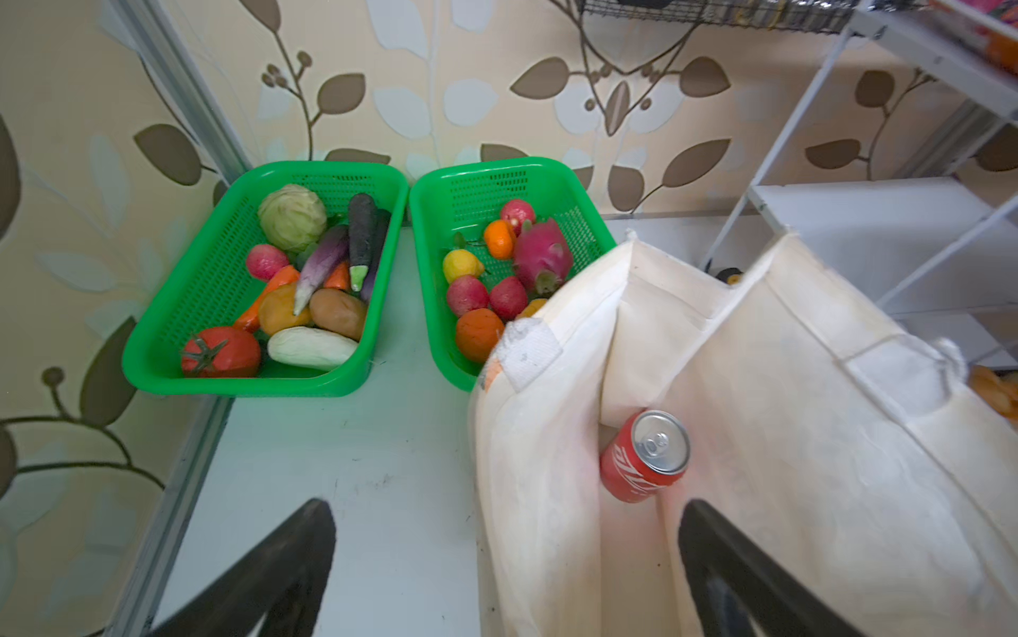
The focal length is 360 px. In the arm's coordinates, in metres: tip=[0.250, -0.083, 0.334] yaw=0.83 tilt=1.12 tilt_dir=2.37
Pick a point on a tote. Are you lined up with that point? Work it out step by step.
Tote: at (853, 456)
Where the gripper would land, going straight down: (487, 588)
Gap right in the picture ≈ 0.216 m
Gap up in the picture ≈ 0.048 m
Picture right, in the arm's axes = (cos(yaw), sin(yaw)) = (cos(0.83), sin(0.83)) = (0.675, 0.738)
Picture up, in the arm's axes = (-sin(yaw), cos(yaw)) = (-0.738, 0.675)
Move = gap right · picture right + gap up · picture up = 0.216 · (0.675, 0.738) + 0.048 · (-0.738, 0.675) = (0.110, 0.192) m
Target = tip + move = (0.250, -0.083) + (0.110, 0.192) = (0.360, 0.109) m
Length of the move = √(0.110² + 0.192²) = 0.221 m
Lined up (within 0.02 m)? 0.221 ≥ 0.02, so no
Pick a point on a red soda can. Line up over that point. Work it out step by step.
Red soda can: at (644, 458)
Where the gripper would land, going straight down: (487, 588)
Gap right in the picture ≈ 0.135 m
Gap up in the picture ≈ 0.081 m
Picture right, in the arm's axes = (cos(yaw), sin(yaw)) = (cos(0.83), sin(0.83)) = (0.675, 0.738)
Picture up, in the arm's axes = (-sin(yaw), cos(yaw)) = (-0.738, 0.675)
Move = gap right · picture right + gap up · picture up = 0.135 · (0.675, 0.738) + 0.081 · (-0.738, 0.675) = (0.031, 0.154) m
Target = tip + move = (0.250, -0.083) + (0.031, 0.154) = (0.281, 0.071) m
Length of the move = √(0.031² + 0.154²) = 0.157 m
Lined up to begin with (within 0.02 m)? 0.157 ≥ 0.02, so no
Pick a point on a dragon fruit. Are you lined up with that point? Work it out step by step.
Dragon fruit: at (542, 257)
Where the gripper would land, going straight down: (487, 588)
Gap right in the picture ≈ 0.066 m
Gap up in the picture ≈ 0.338 m
Picture right, in the arm's axes = (cos(yaw), sin(yaw)) = (cos(0.83), sin(0.83)) = (0.675, 0.738)
Picture up, in the arm's axes = (-sin(yaw), cos(yaw)) = (-0.738, 0.675)
Move = gap right · picture right + gap up · picture up = 0.066 · (0.675, 0.738) + 0.338 · (-0.738, 0.675) = (-0.205, 0.277) m
Target = tip + move = (0.250, -0.083) + (-0.205, 0.277) = (0.045, 0.194) m
Length of the move = √((-0.205)² + 0.277²) = 0.345 m
Lined up (within 0.02 m)? 0.345 ≥ 0.02, so no
